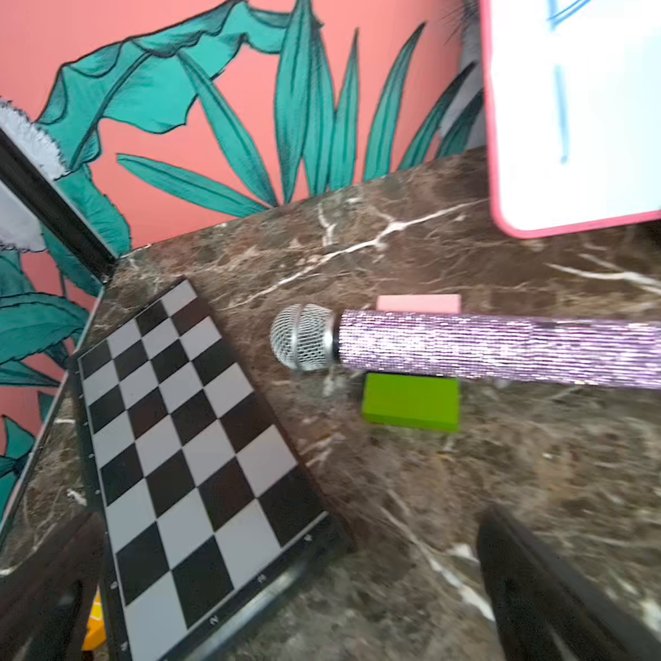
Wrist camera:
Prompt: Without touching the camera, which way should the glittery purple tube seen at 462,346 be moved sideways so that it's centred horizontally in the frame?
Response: left

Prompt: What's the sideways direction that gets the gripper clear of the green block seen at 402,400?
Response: left

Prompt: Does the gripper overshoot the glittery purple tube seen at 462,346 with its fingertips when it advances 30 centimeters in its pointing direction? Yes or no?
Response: yes

